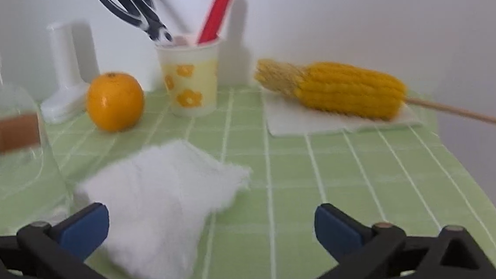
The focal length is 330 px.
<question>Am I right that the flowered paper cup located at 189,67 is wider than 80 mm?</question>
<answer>Nope</answer>
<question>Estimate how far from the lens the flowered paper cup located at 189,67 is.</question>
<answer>310 mm</answer>
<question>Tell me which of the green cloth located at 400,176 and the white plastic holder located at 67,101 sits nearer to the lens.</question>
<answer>The green cloth</answer>
